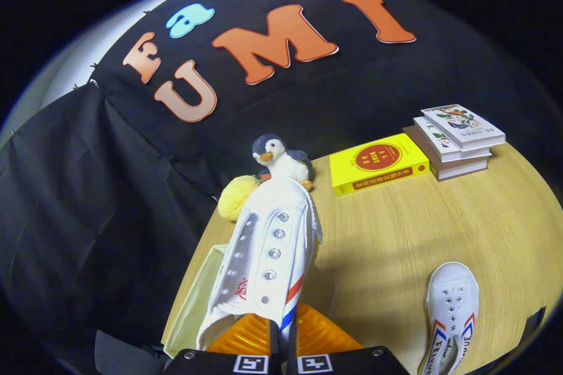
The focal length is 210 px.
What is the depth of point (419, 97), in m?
0.492
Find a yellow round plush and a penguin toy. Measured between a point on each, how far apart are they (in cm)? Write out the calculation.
Yellow round plush: pixel (235, 194), depth ≈ 64.4 cm
Penguin toy: pixel (285, 162), depth ≈ 59.9 cm
Gap in the image plane ≈ 19.3 cm
Depth gap = 64.4 − 59.9 = 4.5 cm
Total distance = √(gap in the image plane² + depth gap²) = √(19.3² + 4.5²) = 19.8 cm
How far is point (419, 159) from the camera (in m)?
0.425
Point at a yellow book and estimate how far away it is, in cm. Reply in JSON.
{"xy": [386, 160], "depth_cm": 49.0}
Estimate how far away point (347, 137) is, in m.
0.749
